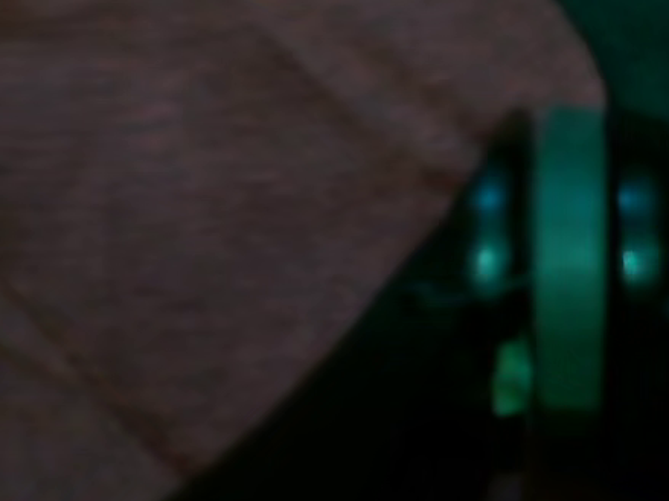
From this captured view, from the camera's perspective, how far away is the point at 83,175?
0.144 metres

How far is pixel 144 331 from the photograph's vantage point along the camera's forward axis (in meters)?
0.146

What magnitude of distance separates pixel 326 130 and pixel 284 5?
18 mm

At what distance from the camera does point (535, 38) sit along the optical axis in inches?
4.35

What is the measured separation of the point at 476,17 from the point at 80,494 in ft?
0.341

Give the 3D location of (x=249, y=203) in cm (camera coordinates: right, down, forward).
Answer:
(-1.1, -0.7, 13.3)

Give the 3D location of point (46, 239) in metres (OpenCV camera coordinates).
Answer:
(-0.042, -0.002, 0.149)

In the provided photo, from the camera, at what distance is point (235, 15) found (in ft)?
0.416

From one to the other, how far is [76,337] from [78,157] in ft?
0.095

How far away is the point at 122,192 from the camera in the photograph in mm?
141

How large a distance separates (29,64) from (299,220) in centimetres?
4.7

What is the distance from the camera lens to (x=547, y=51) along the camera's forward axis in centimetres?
11.0

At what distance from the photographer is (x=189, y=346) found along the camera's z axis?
0.143m

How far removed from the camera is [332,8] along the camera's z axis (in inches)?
4.68

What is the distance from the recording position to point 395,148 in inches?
4.73

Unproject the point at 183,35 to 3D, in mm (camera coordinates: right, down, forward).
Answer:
(-20, -31, 131)

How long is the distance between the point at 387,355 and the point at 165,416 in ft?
0.262
